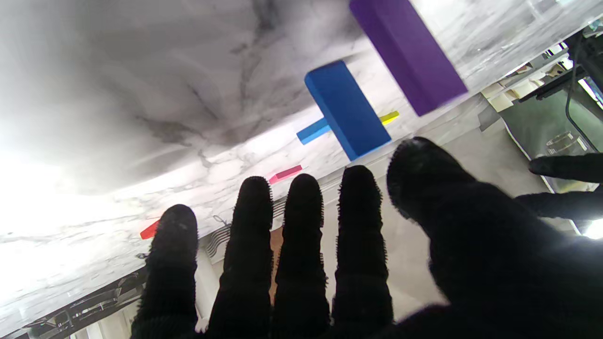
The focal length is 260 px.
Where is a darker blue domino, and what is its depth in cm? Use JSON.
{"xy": [347, 108], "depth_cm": 11.1}
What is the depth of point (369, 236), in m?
0.104
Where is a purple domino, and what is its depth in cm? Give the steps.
Pixel: (408, 54)
Endpoints: (384, 62), (430, 32)
Size in pixels = sqrt((430 - 384)^2 + (62 - 32)^2) = 55 px
Actual size ≈ 1.7 cm
Distance from the camera = focal length * actual size / size in pixels = 260 * 1.7 / 55 = 8.0 cm
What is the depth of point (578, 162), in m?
0.199
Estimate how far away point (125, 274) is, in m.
0.482
